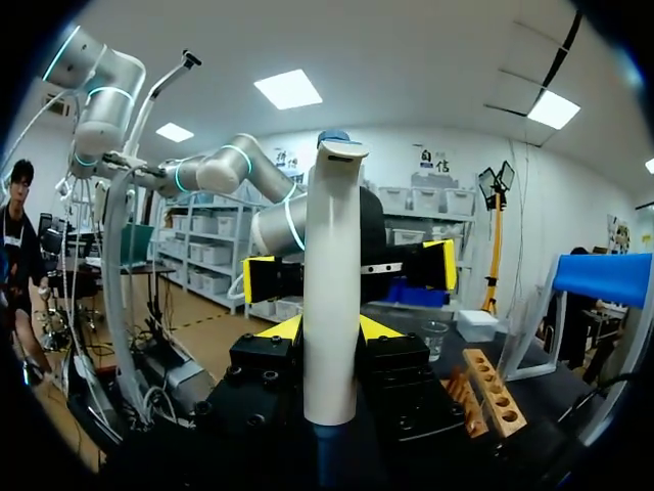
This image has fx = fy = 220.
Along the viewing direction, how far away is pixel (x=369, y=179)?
About 100.2 in
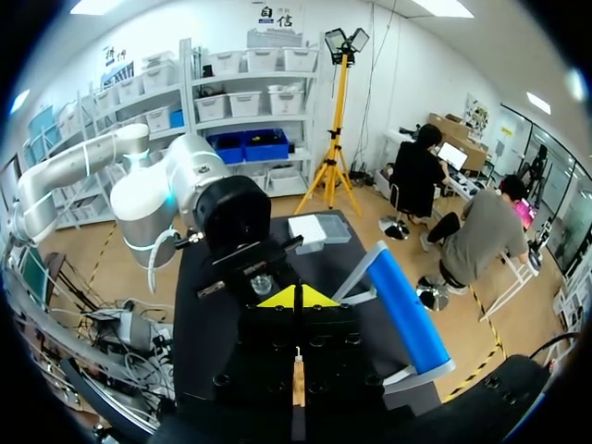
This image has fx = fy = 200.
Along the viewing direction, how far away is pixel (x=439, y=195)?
About 99.9 in
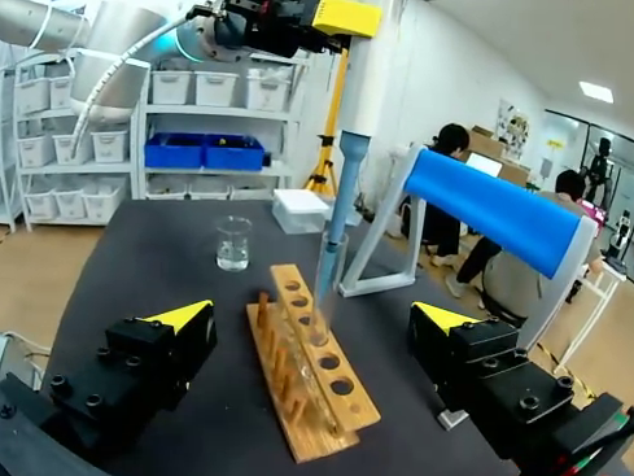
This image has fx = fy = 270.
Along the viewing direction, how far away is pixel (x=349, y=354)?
About 14.1 in
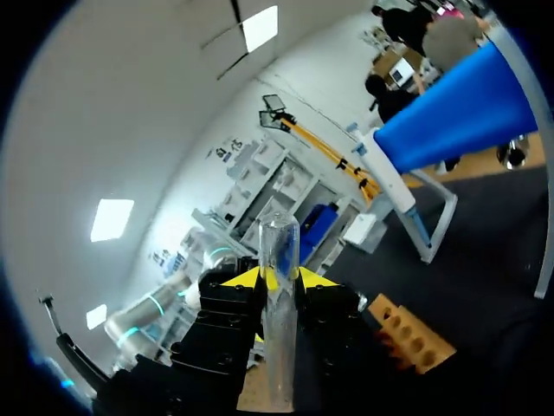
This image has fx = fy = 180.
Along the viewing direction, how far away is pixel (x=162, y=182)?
About 88.3 in
